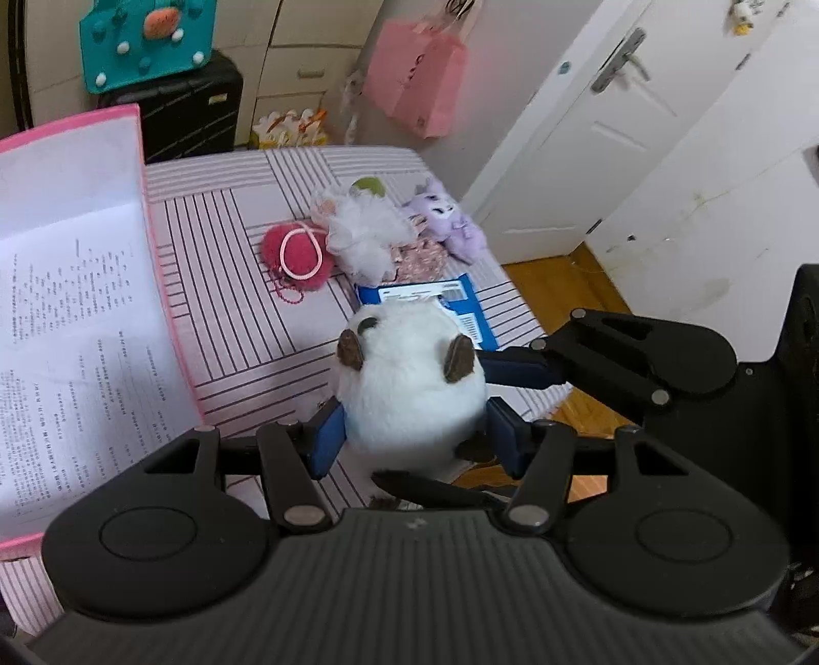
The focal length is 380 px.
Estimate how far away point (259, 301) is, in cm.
29.2
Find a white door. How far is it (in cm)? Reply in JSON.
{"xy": [604, 123], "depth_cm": 88.0}
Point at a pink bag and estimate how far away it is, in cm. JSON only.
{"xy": [415, 92], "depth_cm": 84.3}
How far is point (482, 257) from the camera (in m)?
0.442
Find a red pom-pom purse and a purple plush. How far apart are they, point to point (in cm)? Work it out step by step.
Red pom-pom purse: pixel (297, 253), depth ≈ 29.6 cm
Purple plush: pixel (451, 225), depth ≈ 39.5 cm
Difference across the image ≈ 14.1 cm
Depth difference = 39.5 − 29.6 = 9.9 cm
Distance = √(difference across the image² + depth difference²) = √(14.1² + 9.9²) = 17.2 cm
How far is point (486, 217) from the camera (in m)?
1.084
